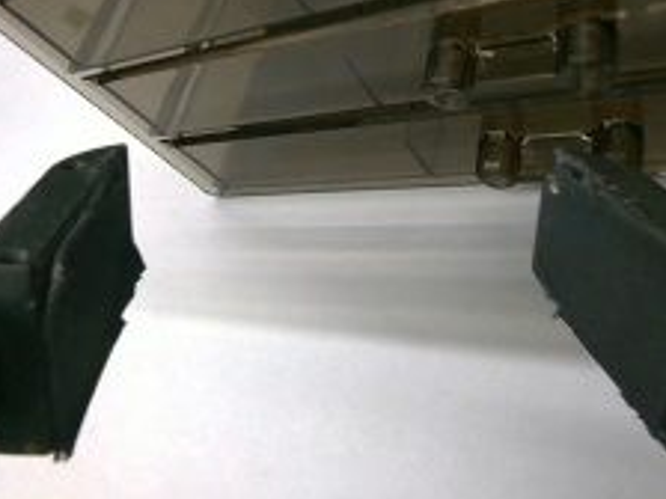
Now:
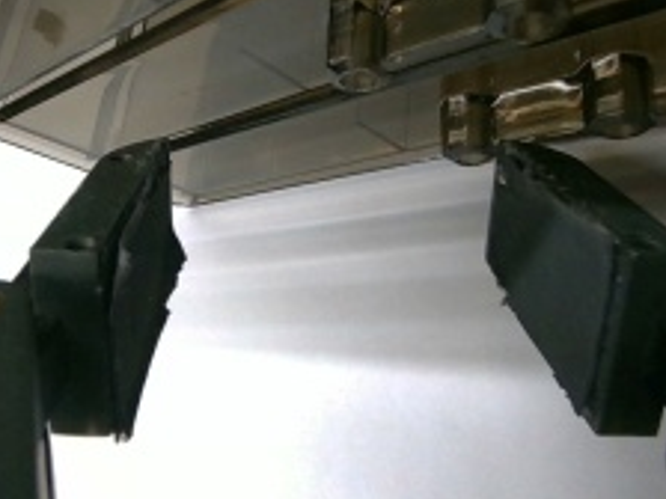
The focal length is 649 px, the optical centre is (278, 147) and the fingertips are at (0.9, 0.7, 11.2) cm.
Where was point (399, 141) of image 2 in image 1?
[430, 166]
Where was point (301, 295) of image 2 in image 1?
[322, 282]
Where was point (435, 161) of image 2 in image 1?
[460, 187]
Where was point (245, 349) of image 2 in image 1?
[259, 322]
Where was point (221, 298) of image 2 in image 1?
[240, 277]
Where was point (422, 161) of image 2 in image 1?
[446, 186]
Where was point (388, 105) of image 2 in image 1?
[429, 133]
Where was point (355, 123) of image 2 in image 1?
[401, 143]
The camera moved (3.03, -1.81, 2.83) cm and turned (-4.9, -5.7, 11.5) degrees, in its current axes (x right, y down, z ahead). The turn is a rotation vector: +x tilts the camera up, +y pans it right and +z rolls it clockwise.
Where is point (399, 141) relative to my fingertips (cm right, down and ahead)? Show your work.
In image 1: (430, 166)
Lens distortion: small
With the camera's turn undone = (430, 166) rotated by (4.9, 5.7, -11.5) degrees = (495, 72)
Shift in x = 495 - 399 = 96 px
Pixels from centre = 495 - 278 = 217 px
Depth = (focal length * move right - pixels from centre * move ahead) / shift = (649 * 3.03 - 217 * 2.83) / 96 = (1966.47 - 614.11) / 96 = 1352.36 / 96 = 14.1 cm
Right of the camera = (x - centre x) * depth / focal length = (399 - 278) * 14.1 / 649 = 2.6 cm
Down from the camera = (y - centre y) * depth / focal length = (141 - 147) * 14.1 / 649 = -0.1 cm
From the fingertips = (right, down, depth) - fingertips = (2.6, -0.1, 14.1) - (0.9, 0.7, 11.2) = (1.7, -0.8, 2.9) cm
If I closed now, would that point be between the fingertips? no
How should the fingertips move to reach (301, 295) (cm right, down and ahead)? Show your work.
In image 1: (322, 282)
Lens distortion: small
With the camera's turn undone = (322, 282) rotated by (4.9, 5.7, -11.5) degrees = (407, 209)
Shift in x = 407 - 301 = 106 px
Pixels from centre = 407 - 278 = 129 px
Depth = (focal length * move right - pixels from centre * move ahead) / shift = (649 * 3.03 - 129 * 2.83) / 106 = (1966.47 - 365.07) / 106 = 1601.4 / 106 = 15.1 cm
Right of the camera = (x - centre x) * depth / focal length = (301 - 278) * 15.1 / 649 = 0.5 cm
Down from the camera = (y - centre y) * depth / focal length = (295 - 147) * 15.1 / 649 = 3.4 cm
From the fingertips = (right, down, depth) - fingertips = (0.5, 3.4, 15.1) - (0.9, 0.7, 11.2) = (-0.4, 2.7, 3.9) cm
If I closed now, would that point be between the fingertips? no
